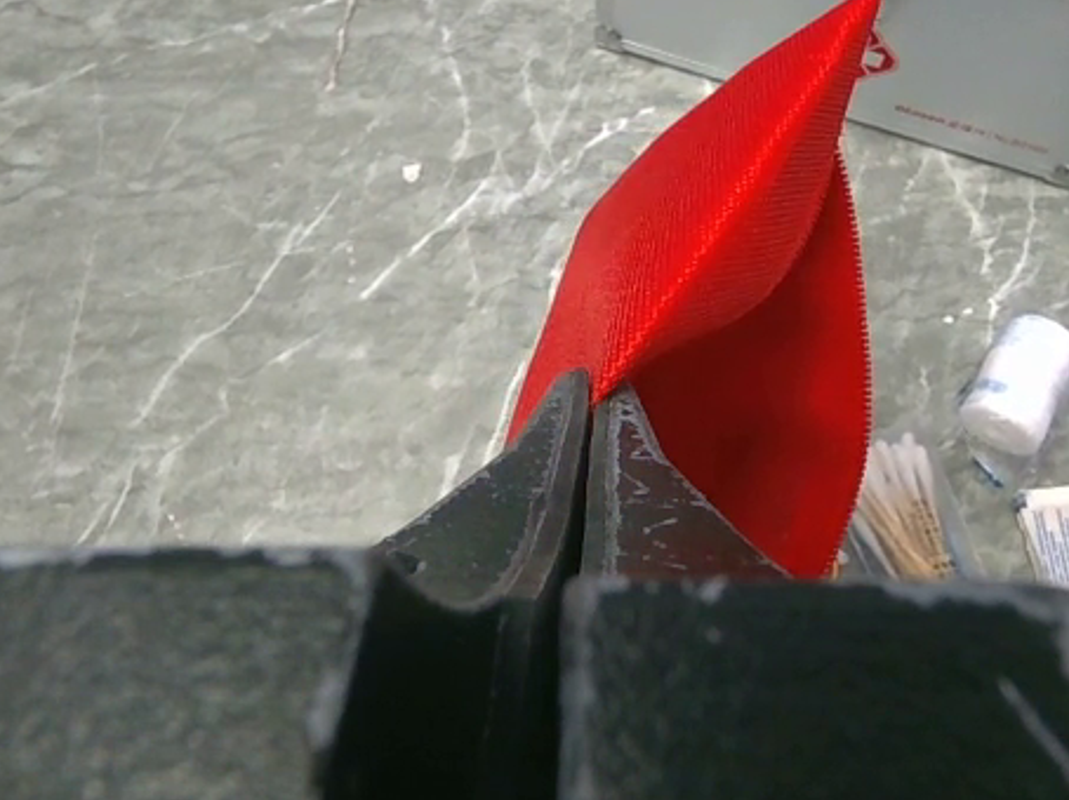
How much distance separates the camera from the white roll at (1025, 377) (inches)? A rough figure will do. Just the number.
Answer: 15
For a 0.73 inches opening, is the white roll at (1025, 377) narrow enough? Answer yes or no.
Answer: no
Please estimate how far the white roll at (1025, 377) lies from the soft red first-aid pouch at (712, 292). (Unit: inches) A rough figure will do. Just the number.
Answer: 11
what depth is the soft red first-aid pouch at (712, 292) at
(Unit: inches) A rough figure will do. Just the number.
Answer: 6
